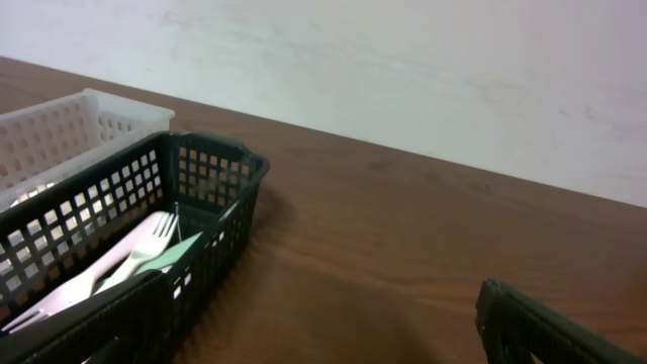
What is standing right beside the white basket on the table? A black basket is standing next to the white basket.
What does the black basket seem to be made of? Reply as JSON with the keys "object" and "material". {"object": "black basket", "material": "plastic"}
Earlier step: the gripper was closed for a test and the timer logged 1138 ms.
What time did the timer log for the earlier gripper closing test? 1138 ms
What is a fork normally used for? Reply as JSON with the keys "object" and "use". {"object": "fork", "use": "picking up and eating food"}
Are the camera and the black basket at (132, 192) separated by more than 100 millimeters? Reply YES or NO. YES
